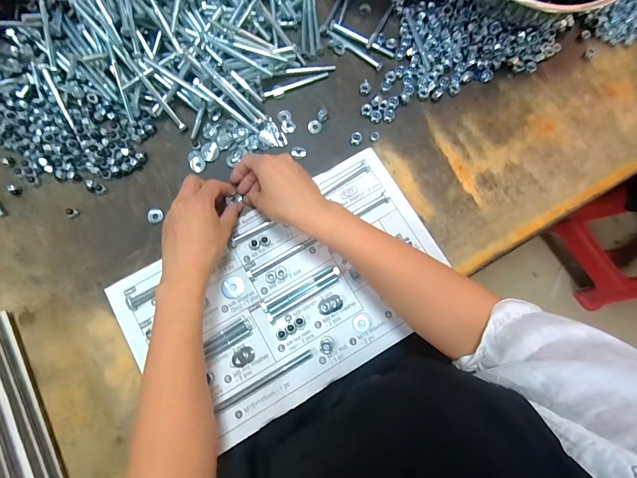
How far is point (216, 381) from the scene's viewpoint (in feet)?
1.320

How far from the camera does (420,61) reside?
49.1 cm

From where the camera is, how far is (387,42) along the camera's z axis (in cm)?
50.2

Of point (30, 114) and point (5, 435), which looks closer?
point (5, 435)

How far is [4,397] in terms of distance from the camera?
14.29 inches

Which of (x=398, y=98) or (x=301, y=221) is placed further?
(x=398, y=98)

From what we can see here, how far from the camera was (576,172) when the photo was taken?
46.6 centimetres

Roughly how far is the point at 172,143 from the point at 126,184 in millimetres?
82

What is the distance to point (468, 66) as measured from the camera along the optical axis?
492 millimetres

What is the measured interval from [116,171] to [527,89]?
600mm

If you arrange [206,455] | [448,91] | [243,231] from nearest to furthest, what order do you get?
[206,455] → [243,231] → [448,91]

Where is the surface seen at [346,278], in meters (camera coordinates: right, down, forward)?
(0.036, 0.051, 0.430)

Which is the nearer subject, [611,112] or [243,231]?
[243,231]

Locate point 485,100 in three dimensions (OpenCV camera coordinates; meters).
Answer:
(0.247, -0.205, 0.495)

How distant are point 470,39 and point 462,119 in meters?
0.121

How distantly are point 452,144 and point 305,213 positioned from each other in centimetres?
25.8

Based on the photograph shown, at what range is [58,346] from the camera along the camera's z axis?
0.414 m

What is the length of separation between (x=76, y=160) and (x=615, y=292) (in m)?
1.393

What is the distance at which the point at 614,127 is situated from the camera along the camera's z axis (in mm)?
490

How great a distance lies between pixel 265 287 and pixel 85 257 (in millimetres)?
243

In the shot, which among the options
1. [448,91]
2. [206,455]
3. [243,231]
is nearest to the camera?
[206,455]

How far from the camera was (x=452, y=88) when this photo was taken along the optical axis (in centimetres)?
48.8

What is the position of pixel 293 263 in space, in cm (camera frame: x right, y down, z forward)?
(-3.2, 3.2, 43.7)
